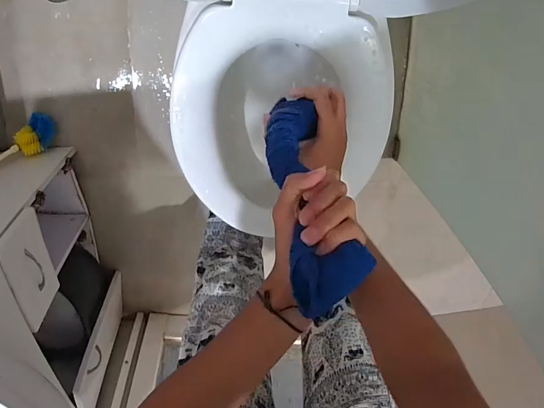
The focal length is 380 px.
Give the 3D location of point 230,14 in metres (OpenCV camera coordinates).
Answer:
(-0.055, -0.265, 0.480)

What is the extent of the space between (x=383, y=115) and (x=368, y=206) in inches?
23.36

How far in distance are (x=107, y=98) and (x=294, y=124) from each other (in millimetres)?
701

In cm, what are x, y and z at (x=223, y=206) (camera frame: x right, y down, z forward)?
(-8.2, 0.4, 63.9)

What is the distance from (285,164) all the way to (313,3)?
0.867 ft

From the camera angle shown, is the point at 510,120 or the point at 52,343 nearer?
the point at 510,120

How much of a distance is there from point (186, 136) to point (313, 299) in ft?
1.208

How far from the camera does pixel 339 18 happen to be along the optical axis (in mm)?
487

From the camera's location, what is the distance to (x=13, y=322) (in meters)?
0.550

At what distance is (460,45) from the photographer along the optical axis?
2.320 ft

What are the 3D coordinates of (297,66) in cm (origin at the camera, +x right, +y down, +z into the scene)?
(5.3, -27.0, 71.2)

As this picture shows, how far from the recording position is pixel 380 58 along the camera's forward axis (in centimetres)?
52.7

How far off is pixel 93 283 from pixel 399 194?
960mm

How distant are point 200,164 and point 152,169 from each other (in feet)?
1.567

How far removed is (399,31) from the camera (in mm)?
872

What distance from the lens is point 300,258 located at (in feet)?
1.038

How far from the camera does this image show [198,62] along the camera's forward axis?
20.34 inches

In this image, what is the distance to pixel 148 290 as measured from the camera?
1.222m

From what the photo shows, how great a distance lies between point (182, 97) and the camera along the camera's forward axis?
1.781 feet
